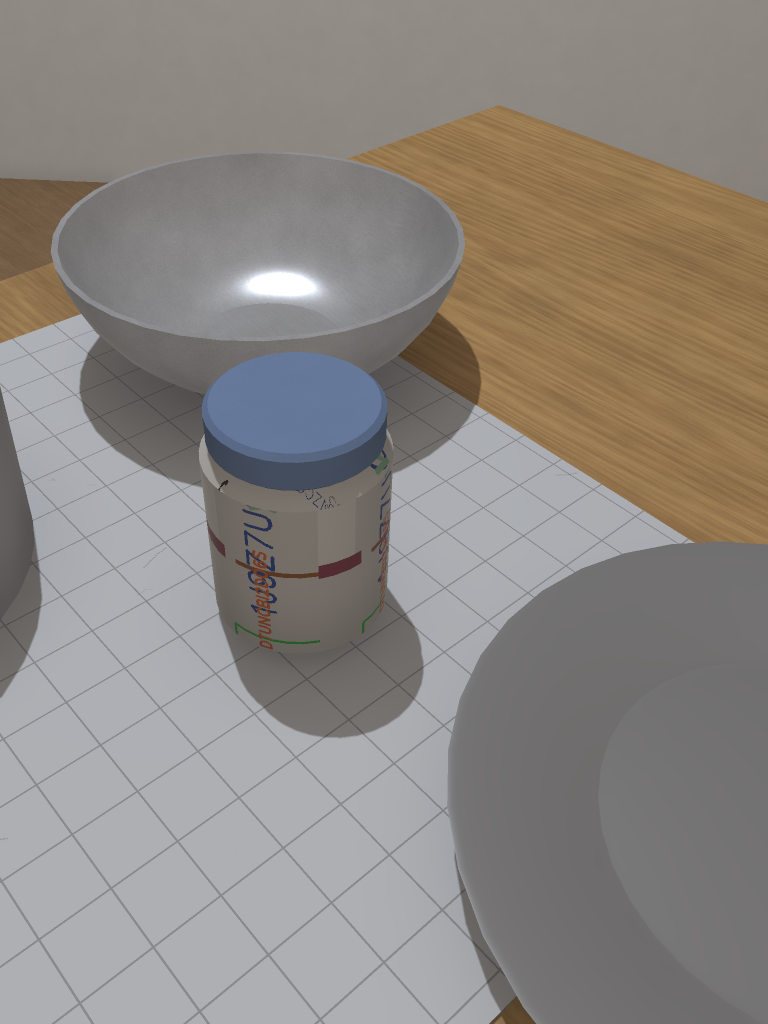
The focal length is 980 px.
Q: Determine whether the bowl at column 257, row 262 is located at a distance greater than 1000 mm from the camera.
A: no
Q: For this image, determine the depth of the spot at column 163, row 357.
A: 416 mm
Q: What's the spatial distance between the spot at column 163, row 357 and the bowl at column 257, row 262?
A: 157 mm
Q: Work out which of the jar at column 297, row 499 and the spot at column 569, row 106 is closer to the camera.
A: the jar at column 297, row 499
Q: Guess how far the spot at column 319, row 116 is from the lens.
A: 2532 mm
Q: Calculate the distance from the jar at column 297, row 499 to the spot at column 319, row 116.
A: 2451 mm
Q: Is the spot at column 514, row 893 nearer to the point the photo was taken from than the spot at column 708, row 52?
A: yes
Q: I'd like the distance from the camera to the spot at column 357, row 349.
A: 420 mm
